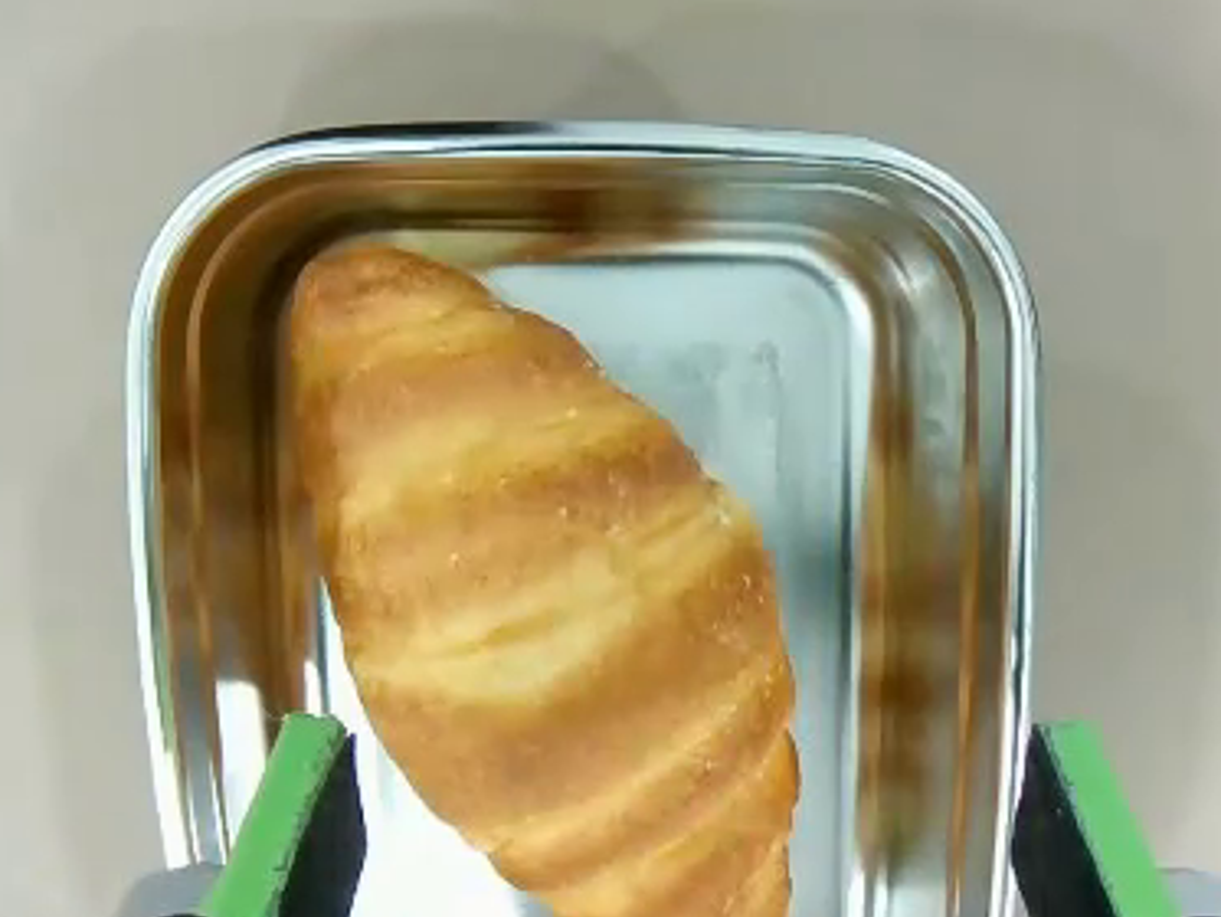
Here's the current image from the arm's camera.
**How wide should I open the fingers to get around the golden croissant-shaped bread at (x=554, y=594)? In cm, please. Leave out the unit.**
6.6

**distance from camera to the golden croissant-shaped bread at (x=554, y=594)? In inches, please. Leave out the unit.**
6.6

